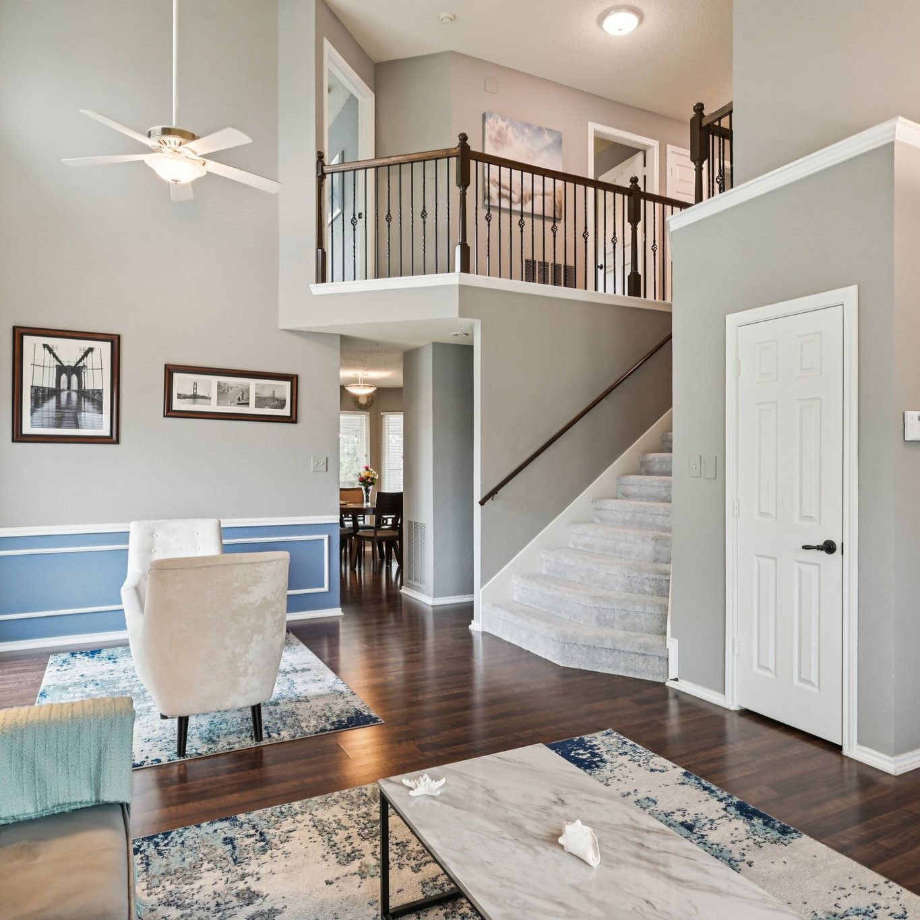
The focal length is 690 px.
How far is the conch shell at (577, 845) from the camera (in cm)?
162.0
